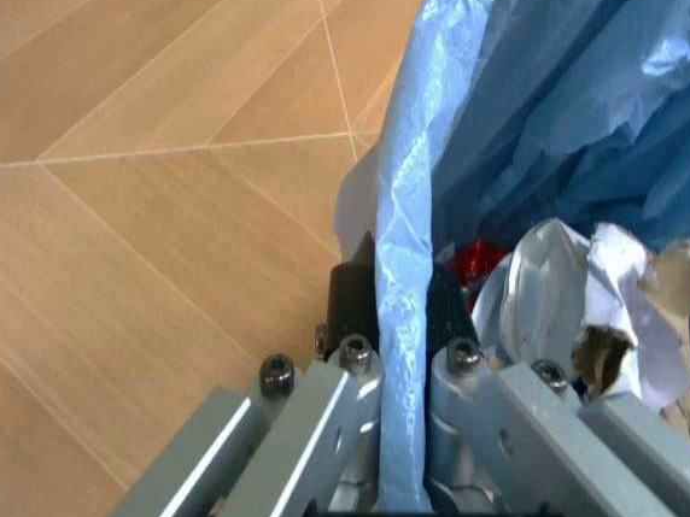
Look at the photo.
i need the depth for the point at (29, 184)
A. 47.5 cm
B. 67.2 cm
A
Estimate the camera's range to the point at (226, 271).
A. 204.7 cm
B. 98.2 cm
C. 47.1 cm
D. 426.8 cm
C
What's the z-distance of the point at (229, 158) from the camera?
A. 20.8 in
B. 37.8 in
A
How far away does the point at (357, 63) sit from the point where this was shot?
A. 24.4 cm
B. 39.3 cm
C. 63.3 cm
C
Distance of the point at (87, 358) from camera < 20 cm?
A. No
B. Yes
A
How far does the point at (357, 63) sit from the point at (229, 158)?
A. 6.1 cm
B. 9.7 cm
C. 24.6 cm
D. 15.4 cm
C
